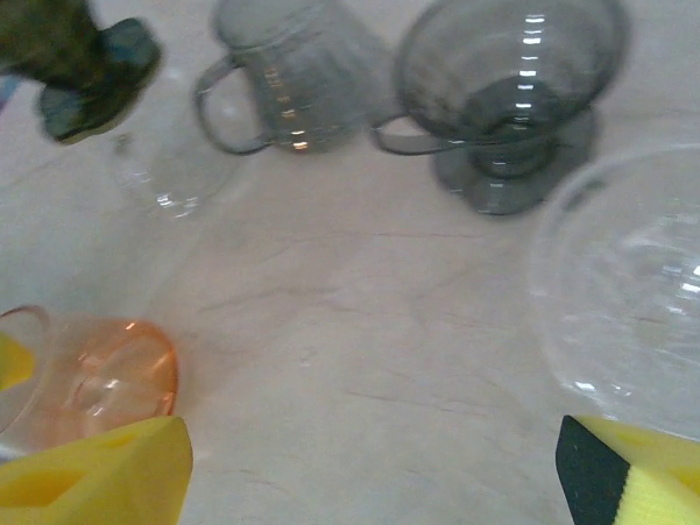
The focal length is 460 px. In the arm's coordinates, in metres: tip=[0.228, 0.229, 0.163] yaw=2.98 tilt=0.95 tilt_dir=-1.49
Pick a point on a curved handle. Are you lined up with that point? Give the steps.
Curved handle: pixel (226, 66)
Spot straight below the gripper: (474, 465)
Error right in the picture ≈ -0.120 m
Error up in the picture ≈ 0.230 m
Picture right, in the arm's axes = (cos(yaw), sin(yaw)) = (cos(2.98), sin(2.98)) = (-0.987, 0.161)
Picture up, in the arm's axes = (-sin(yaw), cos(yaw)) = (-0.161, -0.987)
Move = error right × picture right + error up × picture up = -0.120 × (-0.987, 0.161) + 0.230 × (-0.161, -0.987) = (0.081, -0.246) m
Goal = tip + move = (0.228, 0.229) + (0.081, -0.246) = (0.309, -0.017) m
Distance to move = √(0.081² + (-0.246)²) = 0.259 m
Lined up (within 0.02 m)? 0.259 ≥ 0.02, so no
